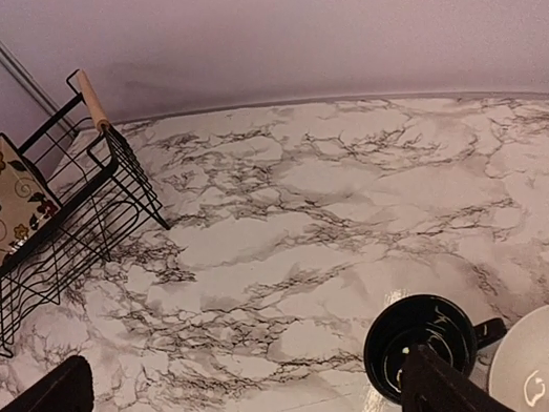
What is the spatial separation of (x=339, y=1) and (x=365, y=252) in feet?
1.062

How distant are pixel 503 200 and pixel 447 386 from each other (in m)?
0.372

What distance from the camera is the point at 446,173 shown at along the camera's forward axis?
1.358 feet

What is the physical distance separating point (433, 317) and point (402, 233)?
12.8 centimetres

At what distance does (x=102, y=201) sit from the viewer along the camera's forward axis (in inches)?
24.39

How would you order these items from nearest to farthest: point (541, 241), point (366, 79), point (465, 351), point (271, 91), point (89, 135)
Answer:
point (465, 351) → point (541, 241) → point (366, 79) → point (271, 91) → point (89, 135)

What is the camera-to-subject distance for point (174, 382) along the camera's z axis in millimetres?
383

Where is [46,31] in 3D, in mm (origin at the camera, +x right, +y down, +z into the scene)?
(-467, -364, 585)

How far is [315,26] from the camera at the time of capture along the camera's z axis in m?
0.470

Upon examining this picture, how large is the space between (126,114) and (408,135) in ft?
2.009

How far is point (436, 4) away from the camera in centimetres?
38.6

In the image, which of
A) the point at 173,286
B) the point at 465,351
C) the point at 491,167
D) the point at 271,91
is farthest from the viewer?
the point at 271,91

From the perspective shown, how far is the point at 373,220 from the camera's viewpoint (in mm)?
418

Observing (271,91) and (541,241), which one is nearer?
(541,241)

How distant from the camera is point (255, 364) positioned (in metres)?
0.367

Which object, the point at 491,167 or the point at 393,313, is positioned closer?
the point at 393,313

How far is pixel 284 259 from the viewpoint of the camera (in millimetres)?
430

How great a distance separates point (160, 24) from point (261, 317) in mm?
479

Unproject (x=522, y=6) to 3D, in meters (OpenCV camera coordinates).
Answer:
(0.323, -0.246, 0.340)

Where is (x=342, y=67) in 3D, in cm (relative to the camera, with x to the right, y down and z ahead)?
(10.7, -20.9, 52.0)

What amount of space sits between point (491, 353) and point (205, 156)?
1.635 feet

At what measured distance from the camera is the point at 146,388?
38.7cm
